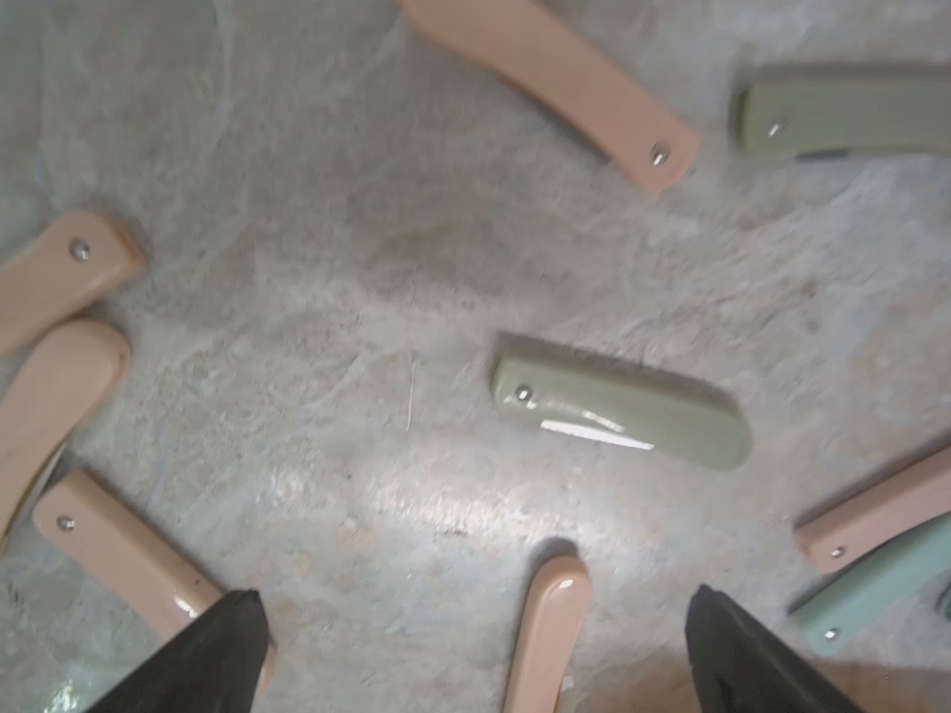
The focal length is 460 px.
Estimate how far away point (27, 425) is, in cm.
13.9
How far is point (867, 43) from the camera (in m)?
0.146
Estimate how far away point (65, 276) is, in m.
0.131
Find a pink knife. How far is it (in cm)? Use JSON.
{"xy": [548, 633], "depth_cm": 17.3}
